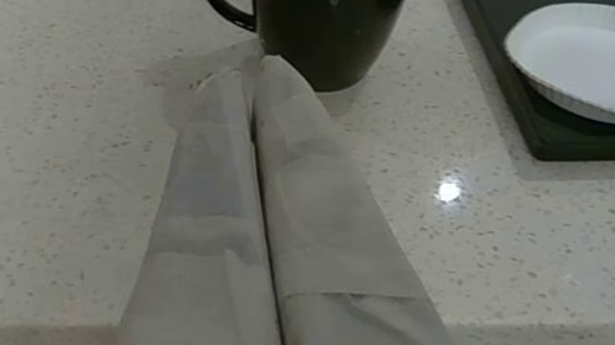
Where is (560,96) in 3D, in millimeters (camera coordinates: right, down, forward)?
(135, -42, 447)

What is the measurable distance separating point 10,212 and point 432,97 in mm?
245

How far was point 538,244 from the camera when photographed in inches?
15.33

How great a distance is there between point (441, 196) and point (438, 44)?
132 millimetres

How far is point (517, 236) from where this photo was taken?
392 millimetres

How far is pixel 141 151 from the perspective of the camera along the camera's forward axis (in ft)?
1.342

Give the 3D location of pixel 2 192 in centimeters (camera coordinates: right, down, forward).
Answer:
(-15.6, 1.1, 37.8)

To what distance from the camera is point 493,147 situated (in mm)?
435

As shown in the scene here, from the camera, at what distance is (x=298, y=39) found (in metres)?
0.419

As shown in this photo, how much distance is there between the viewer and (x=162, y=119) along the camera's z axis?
0.427m

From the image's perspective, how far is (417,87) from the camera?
0.467m

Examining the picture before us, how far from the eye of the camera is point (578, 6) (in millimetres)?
510

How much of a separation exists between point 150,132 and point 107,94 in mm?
42

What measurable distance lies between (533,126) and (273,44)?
0.143 m

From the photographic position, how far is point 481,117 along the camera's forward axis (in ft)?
1.482

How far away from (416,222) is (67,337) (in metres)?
0.176

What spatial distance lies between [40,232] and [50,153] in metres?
0.055

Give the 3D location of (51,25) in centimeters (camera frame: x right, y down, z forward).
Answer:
(-16.7, -9.6, 48.2)
